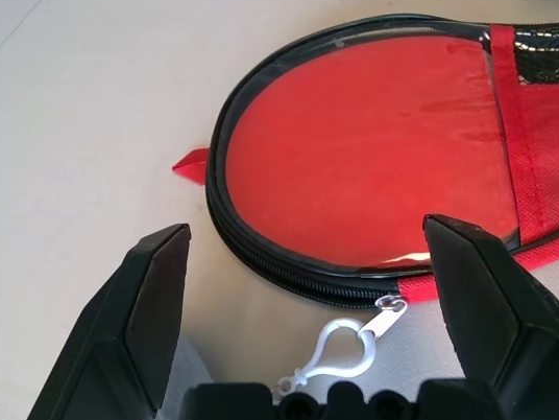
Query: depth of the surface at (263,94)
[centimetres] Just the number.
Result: 24.3
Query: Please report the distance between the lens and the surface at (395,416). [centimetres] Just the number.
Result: 6.2
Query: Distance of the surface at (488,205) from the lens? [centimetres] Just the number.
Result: 18.3
